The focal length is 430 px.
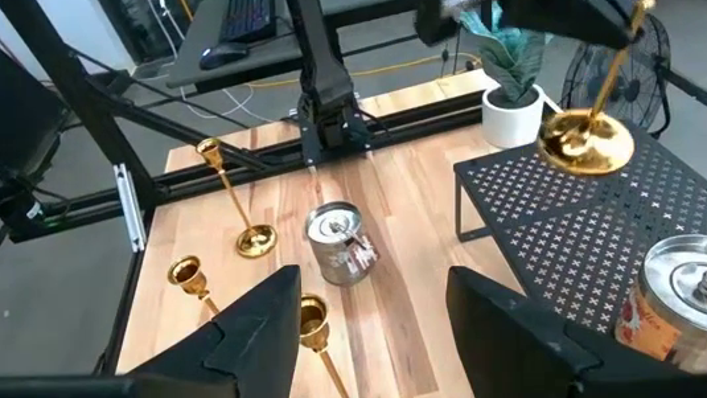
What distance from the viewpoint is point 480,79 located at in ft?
2.945

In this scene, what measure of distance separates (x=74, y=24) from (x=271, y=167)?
11.149 ft

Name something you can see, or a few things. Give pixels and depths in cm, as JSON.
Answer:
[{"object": "potted plant", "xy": [512, 82], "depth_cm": 66.9}]

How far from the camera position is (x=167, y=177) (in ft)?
2.705

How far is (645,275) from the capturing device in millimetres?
282

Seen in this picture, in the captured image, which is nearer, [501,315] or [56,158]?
[501,315]

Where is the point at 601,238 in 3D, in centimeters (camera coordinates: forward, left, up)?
(41.2, -23.7, -3.8)

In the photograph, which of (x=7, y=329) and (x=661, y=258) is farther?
(x=7, y=329)

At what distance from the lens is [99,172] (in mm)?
2684

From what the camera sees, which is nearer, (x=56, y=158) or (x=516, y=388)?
(x=516, y=388)

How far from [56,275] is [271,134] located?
67.36 inches

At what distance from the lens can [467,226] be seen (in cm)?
62.8

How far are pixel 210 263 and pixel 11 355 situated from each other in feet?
5.340

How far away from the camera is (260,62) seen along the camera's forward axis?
3.429 ft

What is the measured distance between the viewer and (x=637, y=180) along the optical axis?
0.455 meters

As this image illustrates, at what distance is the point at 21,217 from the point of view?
0.769 meters

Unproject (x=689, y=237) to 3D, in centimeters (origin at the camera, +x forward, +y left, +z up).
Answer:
(29.2, -22.6, -2.6)

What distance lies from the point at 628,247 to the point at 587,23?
23.0cm
